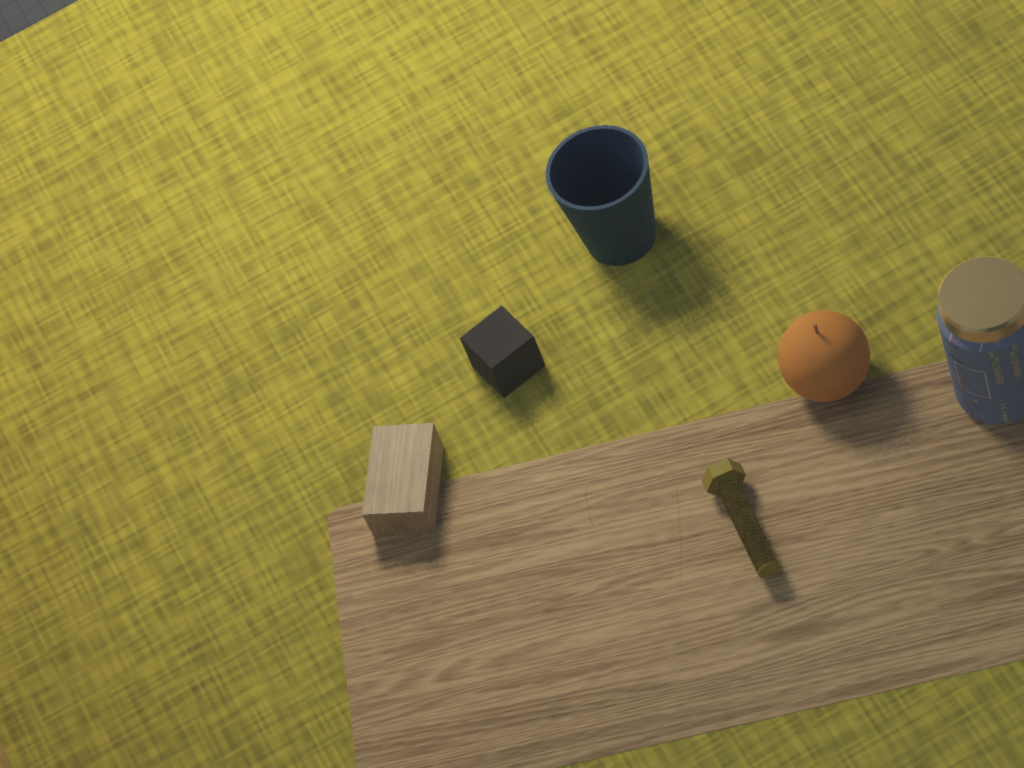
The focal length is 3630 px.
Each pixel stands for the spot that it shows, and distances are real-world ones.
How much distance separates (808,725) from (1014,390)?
0.261 metres

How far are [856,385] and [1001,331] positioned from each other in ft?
0.459

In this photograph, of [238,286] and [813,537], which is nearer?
[813,537]

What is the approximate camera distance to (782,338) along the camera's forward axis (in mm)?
2441

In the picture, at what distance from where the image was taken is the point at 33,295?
2673 mm

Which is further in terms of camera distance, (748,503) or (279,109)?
(279,109)

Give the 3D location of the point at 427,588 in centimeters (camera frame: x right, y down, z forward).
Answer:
(-5.7, 13.8, 245.1)

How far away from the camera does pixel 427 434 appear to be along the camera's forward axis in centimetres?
248.4

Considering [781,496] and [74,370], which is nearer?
[781,496]

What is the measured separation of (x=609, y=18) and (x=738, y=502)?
1.498 feet

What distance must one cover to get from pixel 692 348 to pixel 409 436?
0.206 meters

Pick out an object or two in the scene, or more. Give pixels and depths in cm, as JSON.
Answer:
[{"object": "bolt", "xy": [741, 513], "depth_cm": 240.3}, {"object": "block", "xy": [403, 480], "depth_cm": 246.7}]

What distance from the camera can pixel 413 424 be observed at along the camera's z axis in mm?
2491

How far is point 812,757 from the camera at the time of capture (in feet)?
7.587

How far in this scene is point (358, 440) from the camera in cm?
253.2

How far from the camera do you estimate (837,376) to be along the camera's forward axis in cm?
241.8

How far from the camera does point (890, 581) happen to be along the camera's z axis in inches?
93.30

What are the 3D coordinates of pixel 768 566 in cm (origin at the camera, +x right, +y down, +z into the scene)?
(16.8, 12.0, 237.7)
